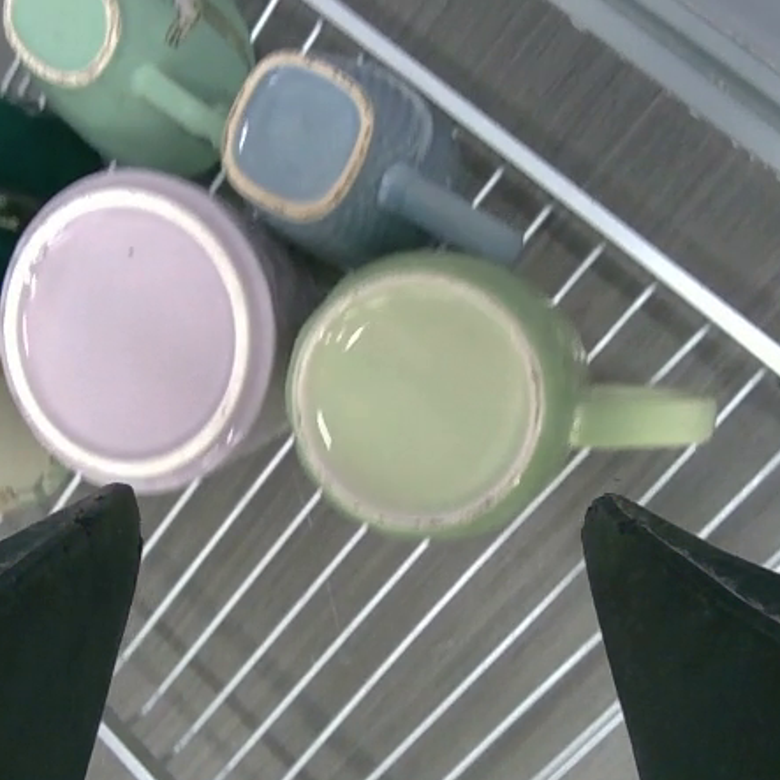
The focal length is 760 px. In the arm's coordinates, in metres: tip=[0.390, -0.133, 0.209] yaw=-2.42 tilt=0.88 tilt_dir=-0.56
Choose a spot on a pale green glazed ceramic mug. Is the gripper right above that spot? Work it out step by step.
Pale green glazed ceramic mug: pixel (448, 404)
Spot straight below the gripper: (436, 476)
Error right in the image ~ 0.004 m
Error up in the image ~ 0.019 m
Image right, in the arm's axes = (cos(yaw), sin(yaw)) = (cos(-2.42), sin(-2.42)) = (-0.751, -0.661)
Image up, in the arm's axes = (-sin(yaw), cos(yaw)) = (0.661, -0.751)
Move = error right * image right + error up * image up = 0.004 * (-0.751, -0.661) + 0.019 * (0.661, -0.751) = (0.010, -0.017) m
New position = tip + move = (0.390, -0.133) + (0.010, -0.017) = (0.400, -0.150) m
Length of the move = sqrt(0.010**2 + (-0.017)**2) = 0.01972 m
Lined up (within 0.02 m)? 0.01972 < 0.02, so yes
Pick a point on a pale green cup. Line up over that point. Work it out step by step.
Pale green cup: pixel (111, 43)
Spot straight below the gripper: (436, 476)
Error right in the image ~ -0.120 m
Error up in the image ~ 0.143 m
Image right, in the arm's axes = (cos(yaw), sin(yaw)) = (cos(-2.42), sin(-2.42)) = (-0.751, -0.661)
Image up, in the arm's axes = (-sin(yaw), cos(yaw)) = (0.661, -0.751)
Move = error right * image right + error up * image up = -0.120 * (-0.751, -0.661) + 0.143 * (0.661, -0.751) = (0.185, -0.028) m
New position = tip + move = (0.390, -0.133) + (0.185, -0.028) = (0.575, -0.161) m
Length of the move = sqrt(0.185**2 + (-0.028)**2) = 0.187 m
Lined up before the move (within 0.02 m)? 0.187 >= 0.02, so no
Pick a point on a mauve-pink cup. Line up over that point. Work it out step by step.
Mauve-pink cup: pixel (157, 301)
Spot straight below the gripper: (436, 476)
Error right in the image ~ -0.091 m
Error up in the image ~ 0.051 m
Image right, in the arm's axes = (cos(yaw), sin(yaw)) = (cos(-2.42), sin(-2.42)) = (-0.751, -0.661)
Image up, in the arm's axes = (-sin(yaw), cos(yaw)) = (0.661, -0.751)
Move = error right * image right + error up * image up = -0.091 * (-0.751, -0.661) + 0.051 * (0.661, -0.751) = (0.102, 0.022) m
New position = tip + move = (0.390, -0.133) + (0.102, 0.022) = (0.492, -0.111) m
Length of the move = sqrt(0.102**2 + 0.022**2) = 0.104 m
Lined up before the move (within 0.02 m)? 0.104 >= 0.02, so no
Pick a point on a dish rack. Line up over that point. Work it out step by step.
Dish rack: pixel (236, 530)
Spot straight below the gripper: (436, 476)
Error right in the image ~ -0.137 m
Error up in the image ~ -0.047 m
Image right, in the arm's axes = (cos(yaw), sin(yaw)) = (cos(-2.42), sin(-2.42)) = (-0.751, -0.661)
Image up, in the arm's axes = (-sin(yaw), cos(yaw)) = (0.661, -0.751)
Move = error right * image right + error up * image up = -0.137 * (-0.751, -0.661) + (-0.047) * (0.661, -0.751) = (0.072, 0.126) m
New position = tip + move = (0.390, -0.133) + (0.072, 0.126) = (0.462, -0.007) m
Length of the move = sqrt(0.072**2 + 0.126**2) = 0.145 m
Lined up before the move (within 0.02 m)? 0.145 >= 0.02, so no
